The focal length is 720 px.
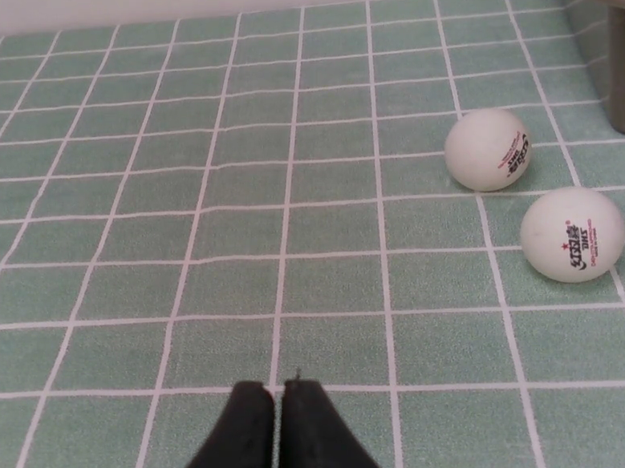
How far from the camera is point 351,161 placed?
1.447 ft

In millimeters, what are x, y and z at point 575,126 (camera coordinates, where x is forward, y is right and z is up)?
(442, 154, 63)

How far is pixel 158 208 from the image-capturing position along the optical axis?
427mm

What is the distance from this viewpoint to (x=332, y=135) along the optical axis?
1.520 feet

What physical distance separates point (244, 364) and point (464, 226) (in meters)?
0.140

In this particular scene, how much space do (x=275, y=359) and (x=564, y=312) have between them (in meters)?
0.133

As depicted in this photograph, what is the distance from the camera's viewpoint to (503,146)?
37.8 centimetres

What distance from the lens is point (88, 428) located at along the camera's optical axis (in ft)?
1.029

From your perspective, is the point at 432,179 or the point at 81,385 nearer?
the point at 81,385

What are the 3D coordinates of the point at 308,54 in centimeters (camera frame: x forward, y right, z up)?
(54.4, -0.3, 13.3)

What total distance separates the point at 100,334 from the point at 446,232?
0.185 metres

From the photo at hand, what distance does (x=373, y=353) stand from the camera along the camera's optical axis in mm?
330

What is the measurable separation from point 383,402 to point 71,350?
155 mm

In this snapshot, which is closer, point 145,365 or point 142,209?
point 145,365

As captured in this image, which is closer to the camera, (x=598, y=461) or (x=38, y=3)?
(x=598, y=461)

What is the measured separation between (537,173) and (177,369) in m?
0.224

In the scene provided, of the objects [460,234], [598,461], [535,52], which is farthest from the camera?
[535,52]

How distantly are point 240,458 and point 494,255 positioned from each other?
299mm

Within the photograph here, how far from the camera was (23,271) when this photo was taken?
39.7cm

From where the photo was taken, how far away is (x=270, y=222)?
16.05 inches

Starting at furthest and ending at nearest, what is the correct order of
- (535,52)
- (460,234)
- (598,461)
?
(535,52) > (460,234) > (598,461)

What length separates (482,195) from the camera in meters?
0.403

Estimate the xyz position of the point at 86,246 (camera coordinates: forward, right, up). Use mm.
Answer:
(408, -130, -7)
